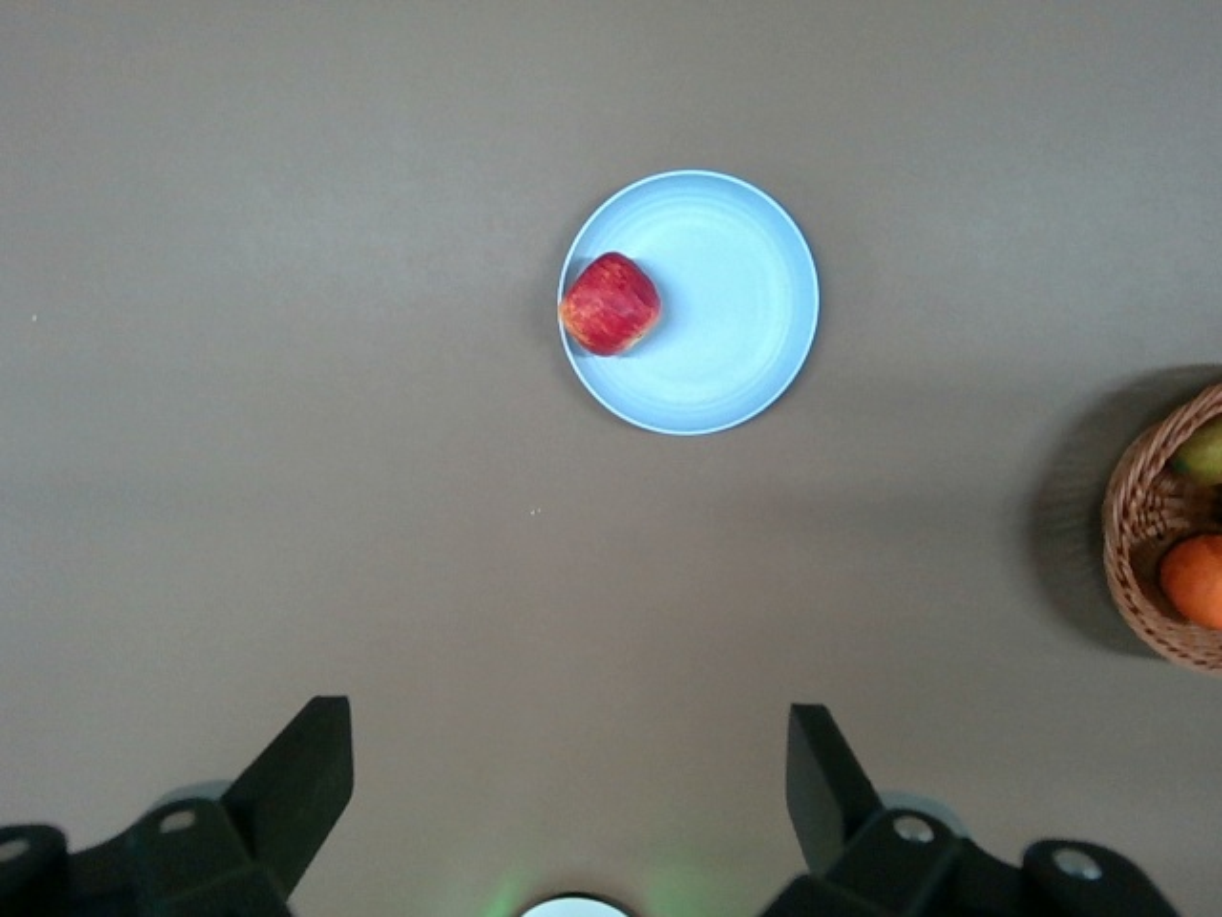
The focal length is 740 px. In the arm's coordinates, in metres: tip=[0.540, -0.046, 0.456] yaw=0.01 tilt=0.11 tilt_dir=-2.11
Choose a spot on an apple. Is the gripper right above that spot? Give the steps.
Apple: pixel (611, 306)
Spot straight below the gripper: (635, 442)
Offset right in the image ≈ -0.013 m
Offset up in the image ≈ 0.109 m
Image right, in the arm's axes = (cos(yaw), sin(yaw)) = (cos(0.01), sin(0.01)) = (1.000, 0.010)
Image up, in the arm's axes = (-sin(yaw), cos(yaw)) = (-0.010, 1.000)
Move = offset right · image right + offset up · image up = -0.013 · (1.000, 0.010) + 0.109 · (-0.010, 1.000) = (-0.014, 0.109) m
New position = tip + move = (0.540, -0.046) + (-0.014, 0.109) = (0.526, 0.063) m
Distance to move = √((-0.014)² + 0.109²) = 0.110 m
Lined up (within 0.02 m)? 0.110 ≥ 0.02, so no
